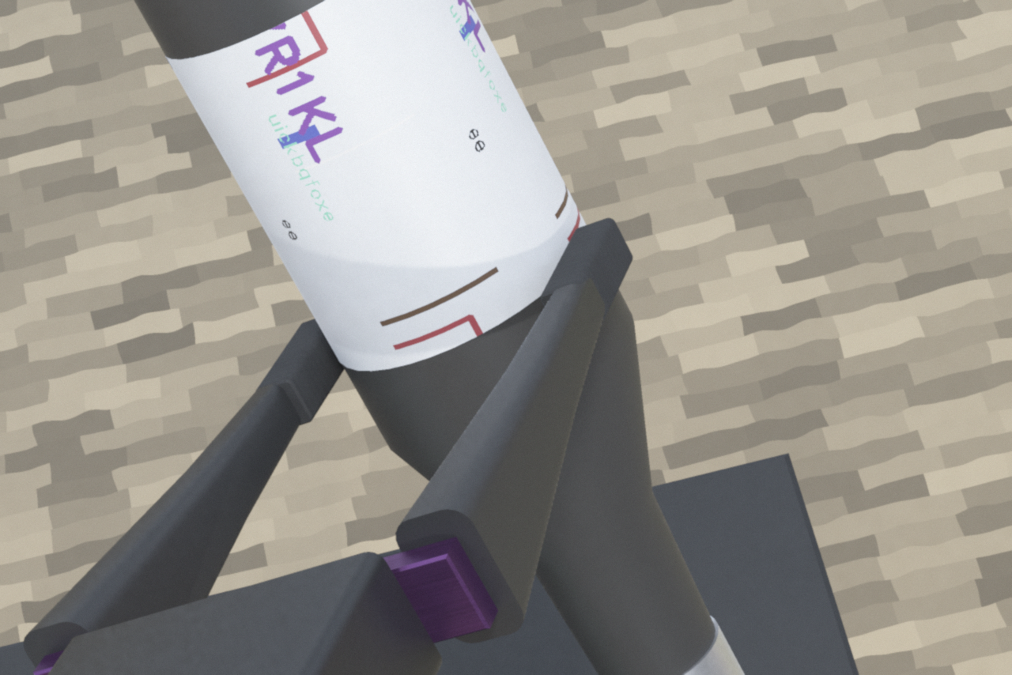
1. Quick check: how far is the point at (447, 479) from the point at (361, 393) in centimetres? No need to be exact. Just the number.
11
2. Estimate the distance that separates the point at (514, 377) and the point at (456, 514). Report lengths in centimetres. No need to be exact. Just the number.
5
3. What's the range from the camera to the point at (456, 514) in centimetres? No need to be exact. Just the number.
41
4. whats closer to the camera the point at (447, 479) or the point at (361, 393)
point at (447, 479)
